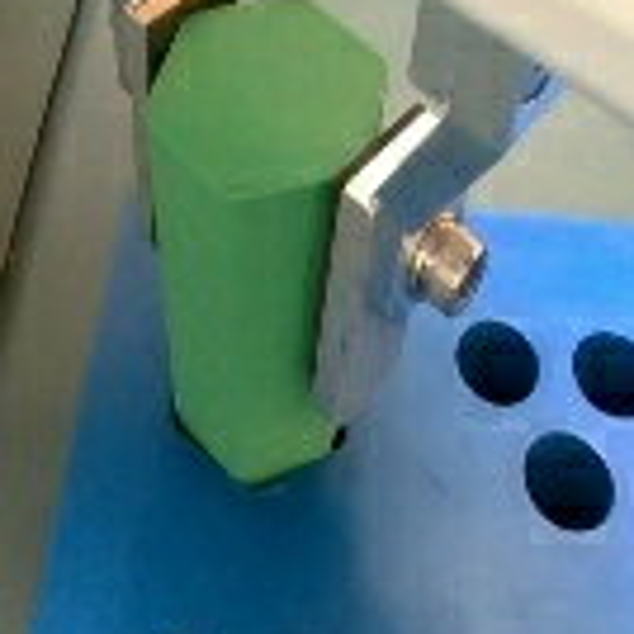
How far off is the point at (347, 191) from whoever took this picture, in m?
0.112 m

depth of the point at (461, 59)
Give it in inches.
4.2 in

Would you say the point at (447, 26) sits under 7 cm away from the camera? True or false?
false

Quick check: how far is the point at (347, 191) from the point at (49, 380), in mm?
151 mm

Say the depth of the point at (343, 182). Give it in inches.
4.6 in

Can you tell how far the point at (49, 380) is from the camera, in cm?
23.0 cm

